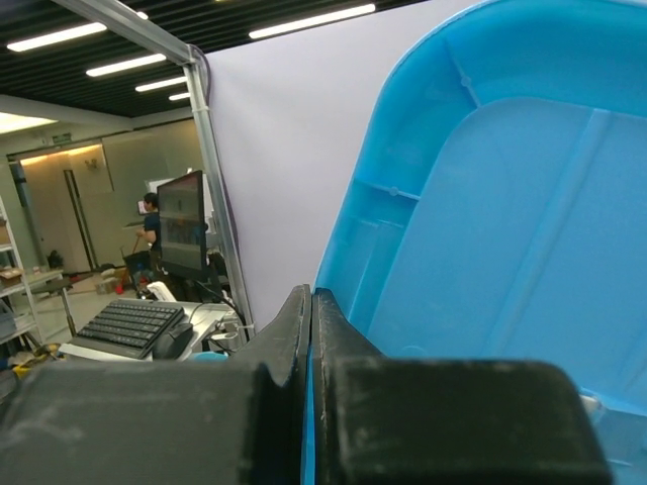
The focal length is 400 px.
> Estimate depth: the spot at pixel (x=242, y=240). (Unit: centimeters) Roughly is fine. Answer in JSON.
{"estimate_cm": 86}
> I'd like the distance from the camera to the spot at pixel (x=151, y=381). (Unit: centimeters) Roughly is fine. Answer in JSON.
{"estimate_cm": 3}
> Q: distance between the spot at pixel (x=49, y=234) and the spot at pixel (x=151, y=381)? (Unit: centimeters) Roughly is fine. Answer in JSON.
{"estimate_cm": 575}
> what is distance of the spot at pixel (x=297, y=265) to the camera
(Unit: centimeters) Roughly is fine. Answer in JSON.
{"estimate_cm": 85}
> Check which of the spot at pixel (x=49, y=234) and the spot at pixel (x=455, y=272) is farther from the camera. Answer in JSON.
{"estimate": "spot at pixel (x=49, y=234)"}
